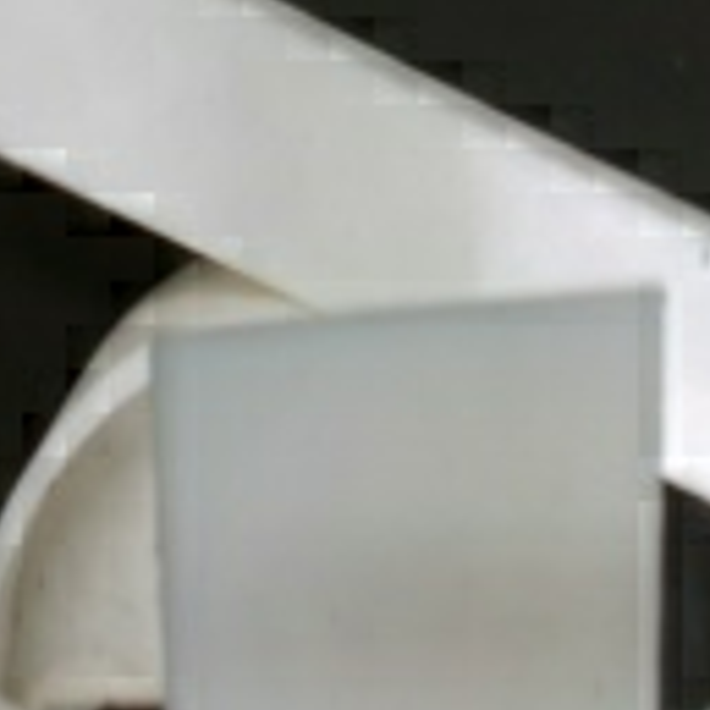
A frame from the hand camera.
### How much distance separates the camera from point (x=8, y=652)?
Around 13.8 cm.

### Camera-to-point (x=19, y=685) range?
Looks like 14.2 cm.

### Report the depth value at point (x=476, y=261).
Roughly 12.2 cm.

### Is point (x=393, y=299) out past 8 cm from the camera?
yes

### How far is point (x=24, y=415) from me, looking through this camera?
It's roughly 15.5 cm from the lens.

